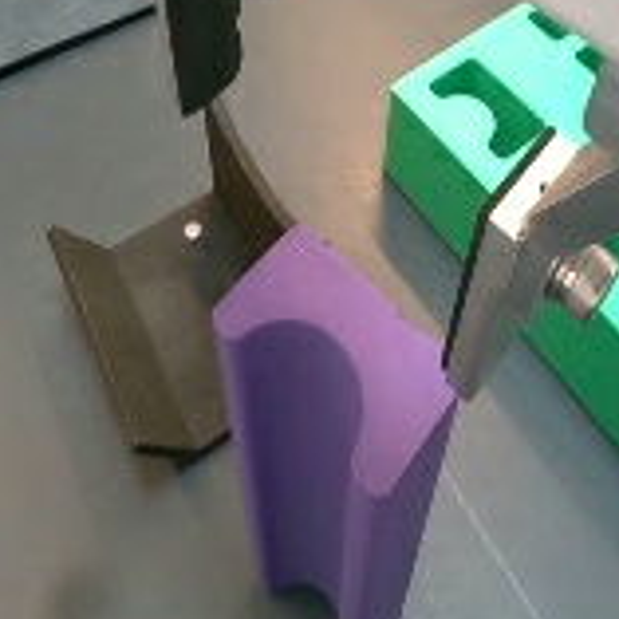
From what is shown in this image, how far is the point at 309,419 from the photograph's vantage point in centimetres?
18.8

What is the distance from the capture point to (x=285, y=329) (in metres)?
0.164

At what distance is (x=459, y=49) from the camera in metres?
0.382

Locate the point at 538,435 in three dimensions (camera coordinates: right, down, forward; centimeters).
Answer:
(11.6, 4.8, 31.4)

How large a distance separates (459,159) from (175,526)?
0.206 meters

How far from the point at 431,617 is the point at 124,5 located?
40.0 cm

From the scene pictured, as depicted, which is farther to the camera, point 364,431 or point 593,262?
point 364,431

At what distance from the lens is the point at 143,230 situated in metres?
0.371

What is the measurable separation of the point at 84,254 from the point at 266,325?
21.2 cm

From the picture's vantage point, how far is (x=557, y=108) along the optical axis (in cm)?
35.6

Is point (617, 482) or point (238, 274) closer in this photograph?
point (617, 482)

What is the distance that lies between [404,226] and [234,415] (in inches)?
8.71

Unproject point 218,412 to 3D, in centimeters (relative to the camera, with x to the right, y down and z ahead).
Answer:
(-4.6, 3.9, 31.3)

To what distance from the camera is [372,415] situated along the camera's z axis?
0.147 meters

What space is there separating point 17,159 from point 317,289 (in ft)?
1.063

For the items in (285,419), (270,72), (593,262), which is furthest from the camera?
(270,72)

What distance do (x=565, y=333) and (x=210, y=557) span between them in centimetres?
19.4

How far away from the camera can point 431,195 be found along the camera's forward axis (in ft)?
1.210

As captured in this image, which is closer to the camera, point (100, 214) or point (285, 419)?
point (285, 419)

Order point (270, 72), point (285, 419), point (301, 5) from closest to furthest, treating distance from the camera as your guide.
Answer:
point (285, 419) → point (270, 72) → point (301, 5)

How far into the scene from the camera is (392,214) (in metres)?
0.387

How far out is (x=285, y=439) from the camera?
0.652 ft

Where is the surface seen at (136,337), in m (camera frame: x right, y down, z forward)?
(-0.092, 0.011, 0.325)
